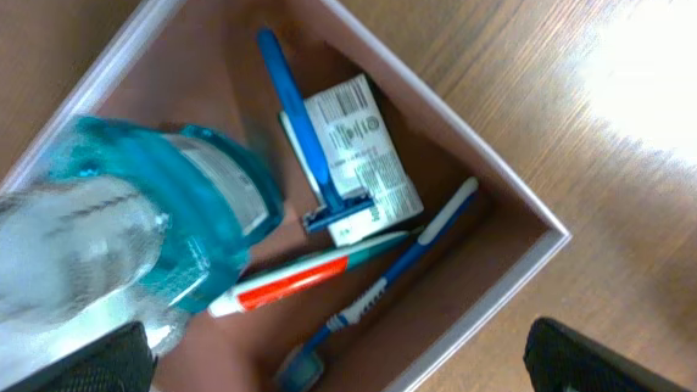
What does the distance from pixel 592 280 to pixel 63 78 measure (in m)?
0.37

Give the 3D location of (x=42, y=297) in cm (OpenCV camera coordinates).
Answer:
(-6.8, 2.3, 8.5)

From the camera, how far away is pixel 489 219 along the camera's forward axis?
0.25m

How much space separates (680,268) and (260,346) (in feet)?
0.95

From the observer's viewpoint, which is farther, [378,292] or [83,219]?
[378,292]

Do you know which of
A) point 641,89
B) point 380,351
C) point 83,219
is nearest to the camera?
point 83,219

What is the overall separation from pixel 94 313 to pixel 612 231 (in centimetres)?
29.3

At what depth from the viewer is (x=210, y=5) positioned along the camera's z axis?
7.54 inches

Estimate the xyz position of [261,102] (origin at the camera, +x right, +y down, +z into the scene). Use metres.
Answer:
(-0.055, -0.059, 0.250)

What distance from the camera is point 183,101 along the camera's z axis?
0.25m

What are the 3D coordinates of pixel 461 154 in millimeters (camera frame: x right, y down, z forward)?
(59, -22, 209)

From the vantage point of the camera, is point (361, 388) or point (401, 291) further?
point (401, 291)

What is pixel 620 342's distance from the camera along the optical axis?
0.27 metres

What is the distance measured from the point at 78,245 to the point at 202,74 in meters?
0.18

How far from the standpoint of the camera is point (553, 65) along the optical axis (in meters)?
0.25

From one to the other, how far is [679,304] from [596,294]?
0.06 m

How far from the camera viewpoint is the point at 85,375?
0.07 metres

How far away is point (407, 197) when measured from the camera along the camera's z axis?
0.23m

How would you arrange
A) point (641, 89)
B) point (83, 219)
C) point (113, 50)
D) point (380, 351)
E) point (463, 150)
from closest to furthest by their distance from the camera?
point (83, 219) < point (113, 50) < point (463, 150) < point (380, 351) < point (641, 89)

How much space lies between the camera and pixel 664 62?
24.4 centimetres

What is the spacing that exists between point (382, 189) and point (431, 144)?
4.6 centimetres

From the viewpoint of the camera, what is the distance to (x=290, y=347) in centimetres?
27.2

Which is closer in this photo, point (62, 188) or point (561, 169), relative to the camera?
point (62, 188)
